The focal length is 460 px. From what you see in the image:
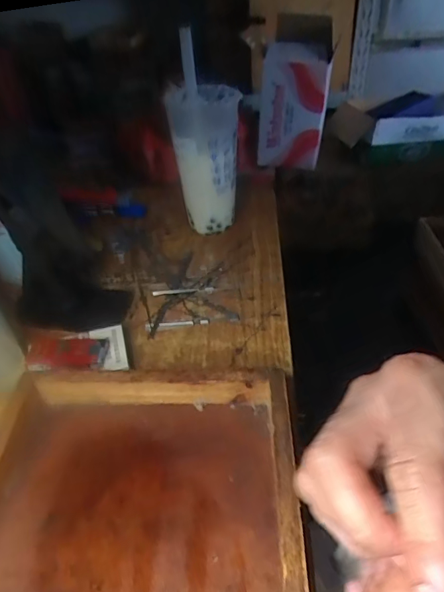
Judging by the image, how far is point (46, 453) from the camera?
1.029ft

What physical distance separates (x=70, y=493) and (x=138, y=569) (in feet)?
0.222

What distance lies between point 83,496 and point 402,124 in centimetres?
182.7

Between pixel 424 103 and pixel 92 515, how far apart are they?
2015mm

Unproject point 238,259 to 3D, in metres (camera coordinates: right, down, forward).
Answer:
(0.020, -0.045, 0.554)

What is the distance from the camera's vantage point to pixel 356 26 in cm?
197.4

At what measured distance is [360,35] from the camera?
6.591ft

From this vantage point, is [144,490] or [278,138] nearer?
[144,490]

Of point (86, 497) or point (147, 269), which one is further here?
point (147, 269)

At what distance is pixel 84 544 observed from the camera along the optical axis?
271 millimetres

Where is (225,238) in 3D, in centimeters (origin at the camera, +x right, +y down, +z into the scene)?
(0.5, -7.3, 58.2)

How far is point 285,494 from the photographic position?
10.34 inches

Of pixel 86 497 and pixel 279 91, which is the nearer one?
pixel 86 497

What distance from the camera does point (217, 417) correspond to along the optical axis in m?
0.339

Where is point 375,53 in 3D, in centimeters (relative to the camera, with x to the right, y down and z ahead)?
(69.9, -110.7, 207.7)

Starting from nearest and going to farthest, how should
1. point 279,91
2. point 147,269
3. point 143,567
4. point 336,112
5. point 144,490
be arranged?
point 143,567 → point 144,490 → point 147,269 → point 279,91 → point 336,112

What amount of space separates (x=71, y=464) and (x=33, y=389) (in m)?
0.066

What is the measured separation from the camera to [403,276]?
1.867 m

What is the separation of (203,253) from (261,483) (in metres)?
0.323

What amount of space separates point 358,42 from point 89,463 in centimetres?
222.8

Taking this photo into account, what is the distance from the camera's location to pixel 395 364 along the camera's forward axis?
196 millimetres

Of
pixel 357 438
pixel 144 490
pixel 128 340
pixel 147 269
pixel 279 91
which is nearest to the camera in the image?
pixel 357 438

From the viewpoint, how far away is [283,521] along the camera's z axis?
9.93 inches
